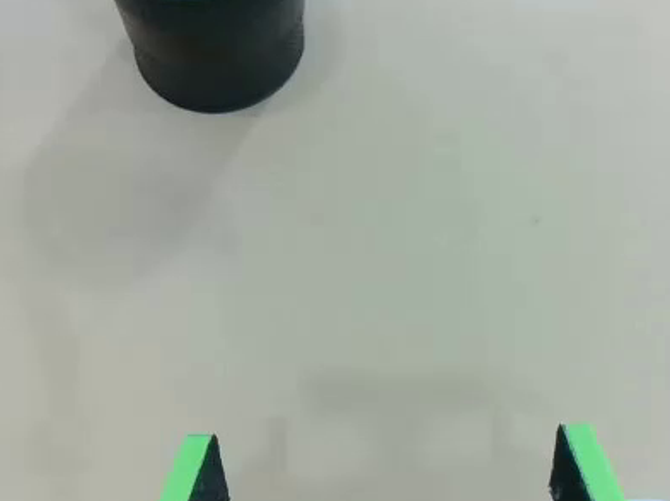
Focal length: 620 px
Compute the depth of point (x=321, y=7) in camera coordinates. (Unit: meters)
Around 0.292 meters.
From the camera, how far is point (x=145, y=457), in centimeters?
About 24.9 centimeters from the camera.
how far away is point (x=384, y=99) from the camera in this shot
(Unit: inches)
11.2 inches from the camera.
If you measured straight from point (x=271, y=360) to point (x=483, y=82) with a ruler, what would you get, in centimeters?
Looks like 16.7 centimeters.
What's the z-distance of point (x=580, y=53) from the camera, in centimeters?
Somewhere near 30.1 centimeters.
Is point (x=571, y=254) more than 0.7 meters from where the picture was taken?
No.
